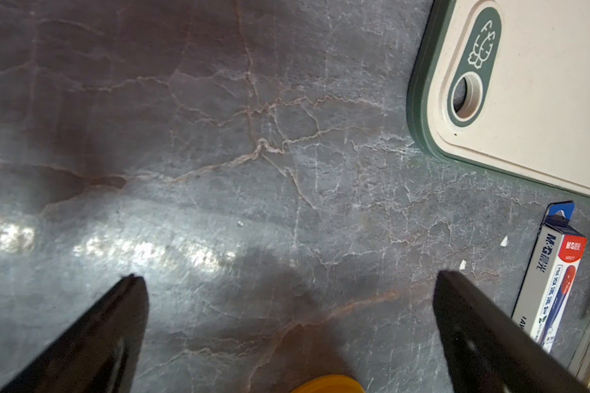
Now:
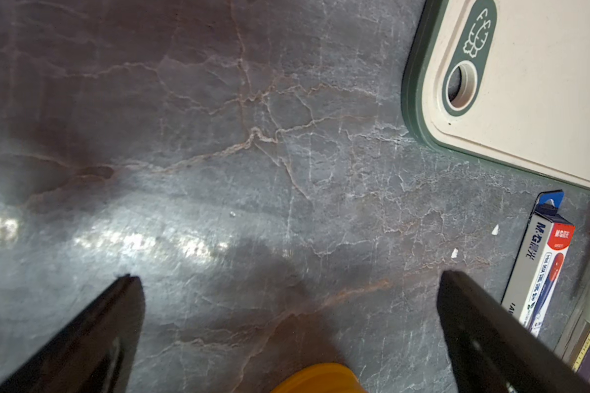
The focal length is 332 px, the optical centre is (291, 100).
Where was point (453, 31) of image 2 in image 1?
[457, 43]
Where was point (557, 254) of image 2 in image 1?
[569, 266]
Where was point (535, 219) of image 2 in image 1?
[545, 231]
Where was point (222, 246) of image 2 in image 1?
[230, 255]
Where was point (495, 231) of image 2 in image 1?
[504, 243]
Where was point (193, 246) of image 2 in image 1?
[201, 255]
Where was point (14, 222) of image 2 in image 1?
[30, 231]
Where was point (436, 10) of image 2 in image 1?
[440, 22]
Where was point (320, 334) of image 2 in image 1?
[327, 346]
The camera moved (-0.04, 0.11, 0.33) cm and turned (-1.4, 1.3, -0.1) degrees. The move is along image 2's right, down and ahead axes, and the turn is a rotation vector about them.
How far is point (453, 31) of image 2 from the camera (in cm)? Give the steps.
Same point in image 1: (457, 43)
Lens distortion: small
With the camera's turn undone = (457, 43) rotated by (1.4, -1.3, 0.1) degrees = (449, 36)
Parallax in y = 36 - 31 = 5 px, too small to triangulate
Estimated depth ≈ 17.8 cm
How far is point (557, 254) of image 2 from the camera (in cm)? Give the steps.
Same point in image 1: (569, 266)
Lens distortion: small, but non-square pixels can throw off triangulation
Estimated depth ≈ 27.8 cm
